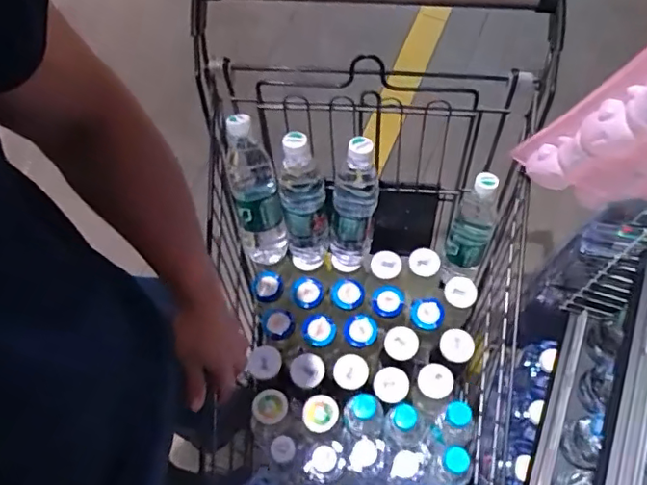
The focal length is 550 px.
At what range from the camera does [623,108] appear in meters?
0.489

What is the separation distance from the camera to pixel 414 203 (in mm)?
807

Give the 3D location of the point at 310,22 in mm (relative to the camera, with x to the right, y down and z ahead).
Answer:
(-33, -573, 1440)

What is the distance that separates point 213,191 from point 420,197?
0.297 m

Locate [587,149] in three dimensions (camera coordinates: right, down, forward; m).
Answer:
(0.273, -0.096, 0.550)

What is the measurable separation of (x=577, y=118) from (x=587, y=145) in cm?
3.0

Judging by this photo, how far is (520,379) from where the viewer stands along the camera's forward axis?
93.7cm

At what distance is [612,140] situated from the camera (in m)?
0.511

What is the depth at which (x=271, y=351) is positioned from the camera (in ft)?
2.598

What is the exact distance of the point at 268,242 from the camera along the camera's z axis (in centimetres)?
82.0

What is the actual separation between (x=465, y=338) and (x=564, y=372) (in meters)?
0.170

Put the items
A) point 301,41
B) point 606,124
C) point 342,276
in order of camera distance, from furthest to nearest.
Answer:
point 301,41, point 342,276, point 606,124

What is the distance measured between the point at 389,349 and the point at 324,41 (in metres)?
0.954

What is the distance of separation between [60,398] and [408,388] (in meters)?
0.502

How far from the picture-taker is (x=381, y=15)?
1.301 m

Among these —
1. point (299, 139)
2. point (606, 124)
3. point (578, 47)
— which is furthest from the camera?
point (578, 47)

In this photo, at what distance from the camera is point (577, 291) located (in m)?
0.788

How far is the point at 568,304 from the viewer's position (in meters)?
0.829

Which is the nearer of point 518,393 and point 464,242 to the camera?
point 464,242

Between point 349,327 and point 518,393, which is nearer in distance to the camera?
point 349,327

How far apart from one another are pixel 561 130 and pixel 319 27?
3.262 ft

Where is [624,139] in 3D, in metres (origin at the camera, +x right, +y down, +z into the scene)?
(0.285, -0.098, 0.502)

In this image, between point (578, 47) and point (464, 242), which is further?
point (578, 47)
